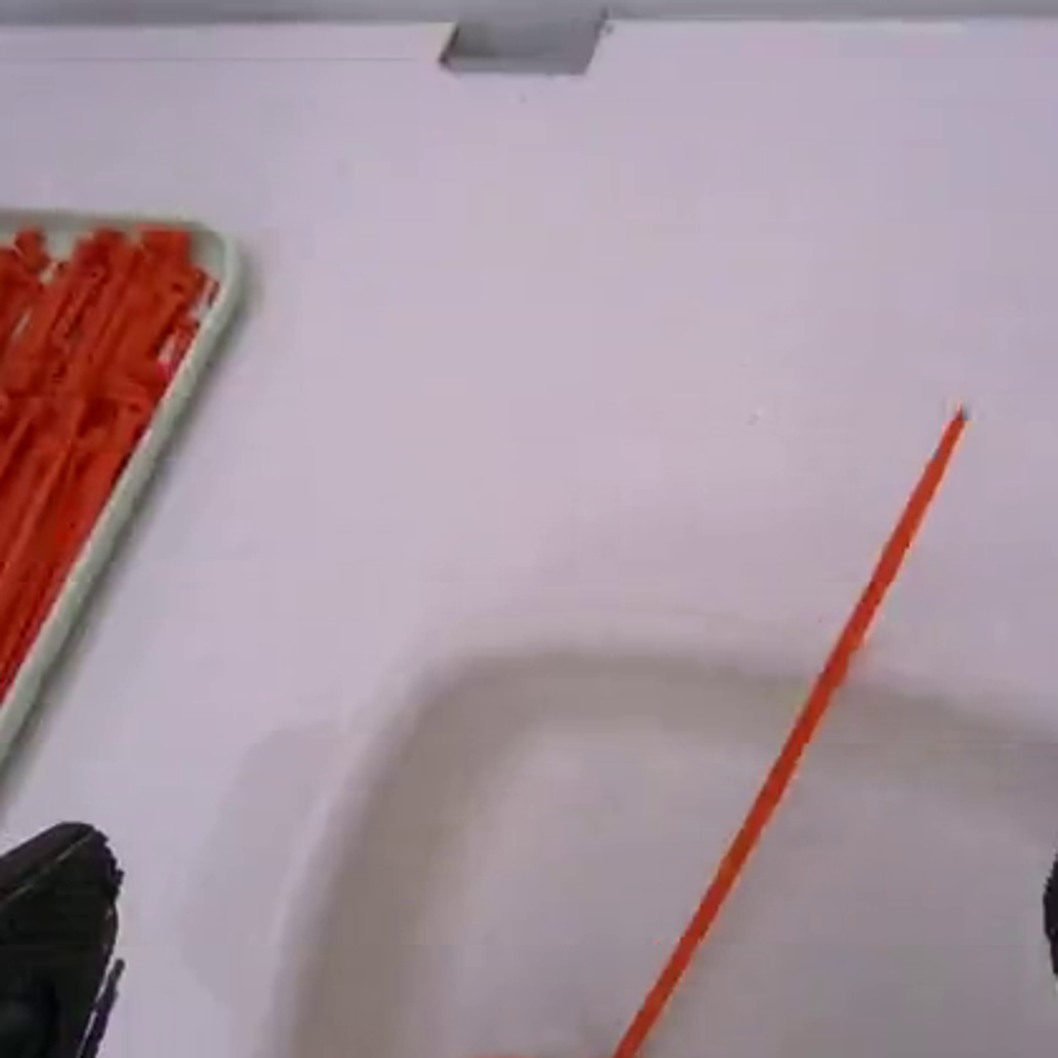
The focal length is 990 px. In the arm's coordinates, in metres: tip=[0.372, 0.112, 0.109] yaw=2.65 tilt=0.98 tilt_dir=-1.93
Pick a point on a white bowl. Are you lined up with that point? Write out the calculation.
White bowl: pixel (381, 905)
Going straight down, the gripper lands at: (724, 985)
Gap right in the picture ~ -0.075 m
Gap up in the picture ~ 0.018 m
Picture right, in the arm's axes = (cos(yaw), sin(yaw)) = (cos(2.65), sin(2.65)) = (-0.882, 0.472)
Picture up, in the arm's axes = (-sin(yaw), cos(yaw)) = (-0.472, -0.882)
Move = gap right * picture right + gap up * picture up = -0.075 * (-0.882, 0.472) + 0.018 * (-0.472, -0.882) = (0.058, -0.051) m
Target = tip + move = (0.372, 0.112) + (0.058, -0.051) = (0.430, 0.061) m
Distance to move = sqrt(0.058**2 + (-0.051)**2) = 0.077 m
Lined up (within 0.02 m)? 0.077 >= 0.02, so no
